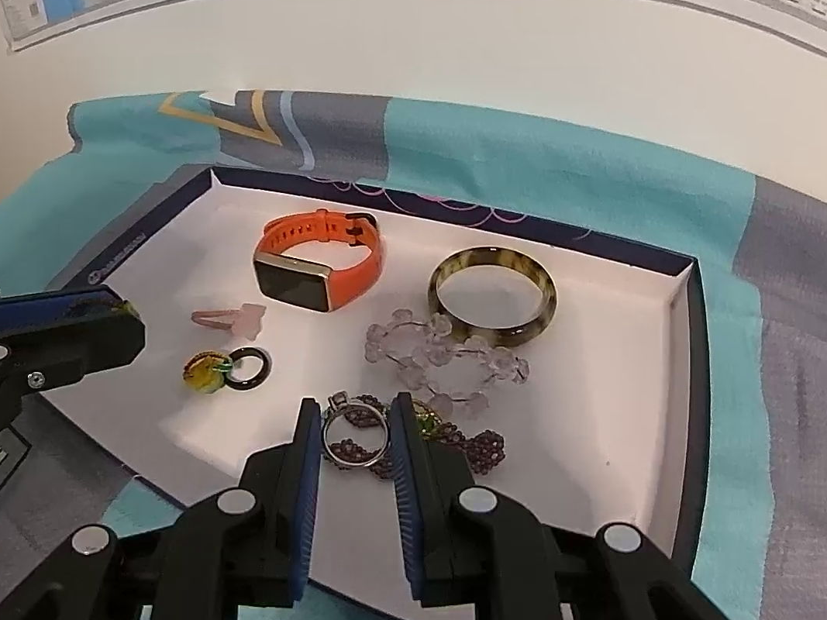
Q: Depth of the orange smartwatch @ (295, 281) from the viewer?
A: Roughly 22.3 cm
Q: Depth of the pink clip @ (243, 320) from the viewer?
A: Roughly 22.5 cm
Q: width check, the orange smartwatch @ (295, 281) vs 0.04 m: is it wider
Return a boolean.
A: True
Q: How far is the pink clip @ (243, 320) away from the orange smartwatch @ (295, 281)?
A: Roughly 3.2 cm
